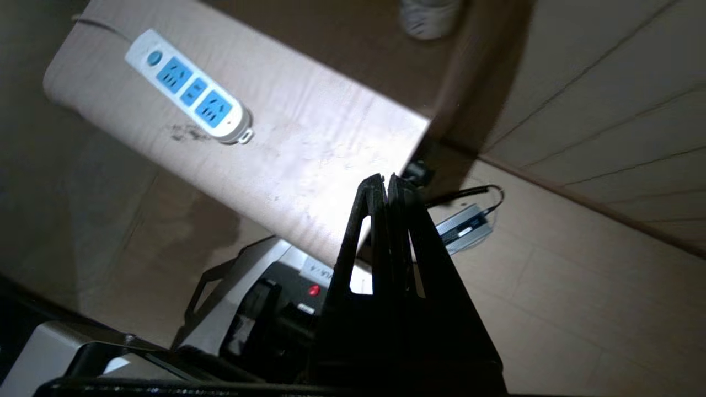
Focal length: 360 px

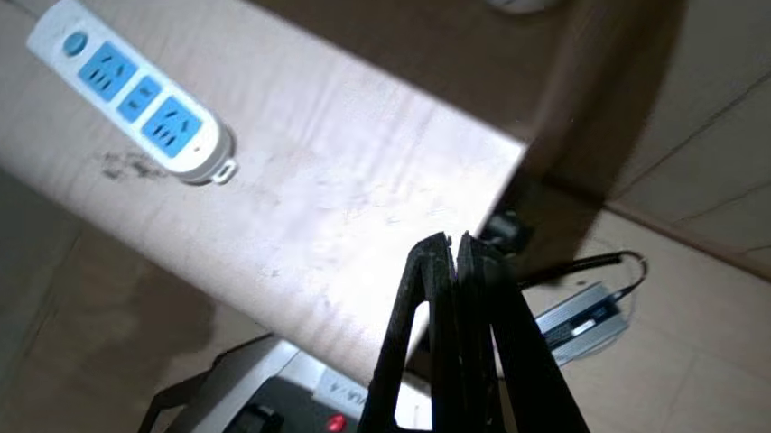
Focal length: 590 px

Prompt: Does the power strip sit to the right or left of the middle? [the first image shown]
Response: left

